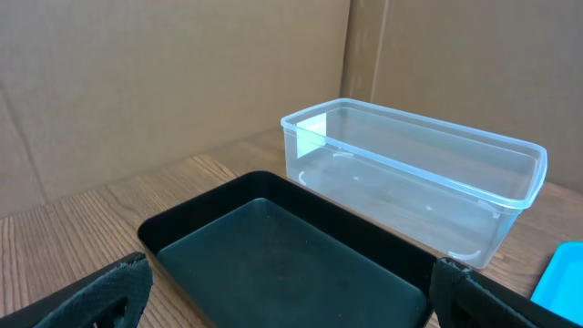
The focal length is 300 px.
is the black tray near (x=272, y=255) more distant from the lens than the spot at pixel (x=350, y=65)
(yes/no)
no

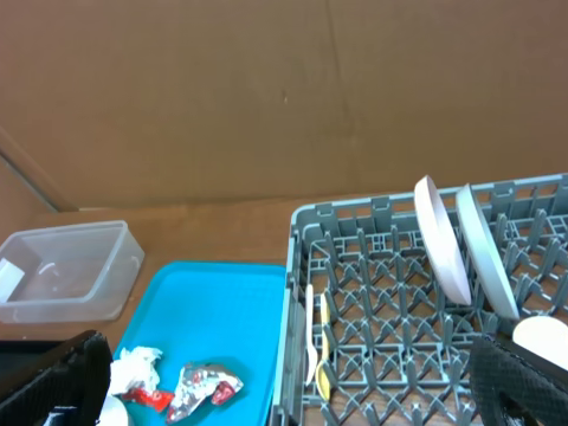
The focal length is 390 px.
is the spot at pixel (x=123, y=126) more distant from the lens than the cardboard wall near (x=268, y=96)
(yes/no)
yes

